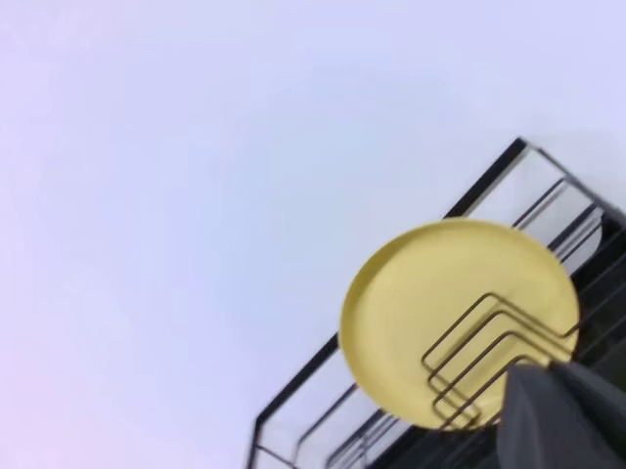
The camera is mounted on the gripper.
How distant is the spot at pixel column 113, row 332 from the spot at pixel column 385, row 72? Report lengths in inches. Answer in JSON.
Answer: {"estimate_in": 14.6}
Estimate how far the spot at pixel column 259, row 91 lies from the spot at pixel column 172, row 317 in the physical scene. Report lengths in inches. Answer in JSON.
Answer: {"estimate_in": 9.6}
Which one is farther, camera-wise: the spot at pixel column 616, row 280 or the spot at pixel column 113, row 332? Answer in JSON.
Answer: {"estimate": "spot at pixel column 113, row 332"}
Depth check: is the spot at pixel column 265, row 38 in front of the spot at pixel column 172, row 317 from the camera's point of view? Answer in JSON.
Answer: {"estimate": true}
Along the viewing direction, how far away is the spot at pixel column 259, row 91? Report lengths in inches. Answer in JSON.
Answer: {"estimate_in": 21.0}
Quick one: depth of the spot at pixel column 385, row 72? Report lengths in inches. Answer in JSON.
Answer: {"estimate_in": 20.6}
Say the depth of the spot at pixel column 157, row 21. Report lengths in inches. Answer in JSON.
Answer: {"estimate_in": 20.4}
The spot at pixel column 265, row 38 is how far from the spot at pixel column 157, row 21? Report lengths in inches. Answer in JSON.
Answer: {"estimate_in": 3.7}
